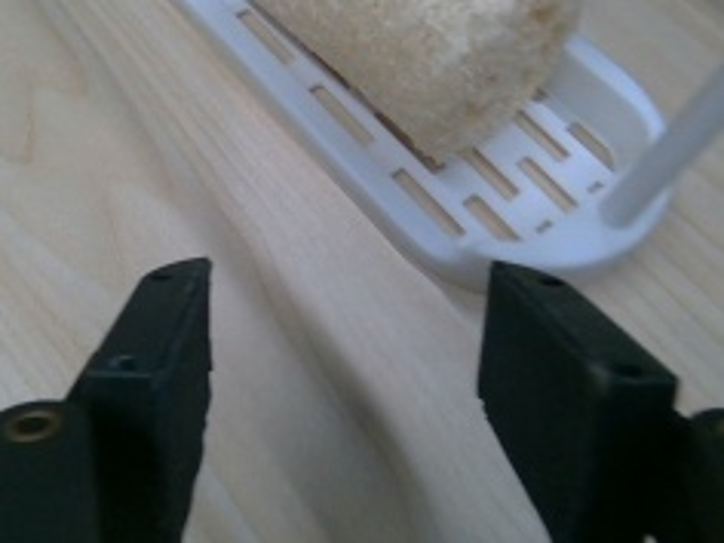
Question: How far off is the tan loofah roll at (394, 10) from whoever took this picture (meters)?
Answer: around 0.136 m

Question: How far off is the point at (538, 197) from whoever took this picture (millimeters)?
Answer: around 163 mm

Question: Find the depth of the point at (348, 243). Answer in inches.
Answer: around 6.1 in

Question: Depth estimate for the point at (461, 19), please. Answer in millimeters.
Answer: around 131 mm

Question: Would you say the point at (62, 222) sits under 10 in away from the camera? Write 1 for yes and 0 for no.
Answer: 1

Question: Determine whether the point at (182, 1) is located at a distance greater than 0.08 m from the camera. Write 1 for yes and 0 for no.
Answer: 1

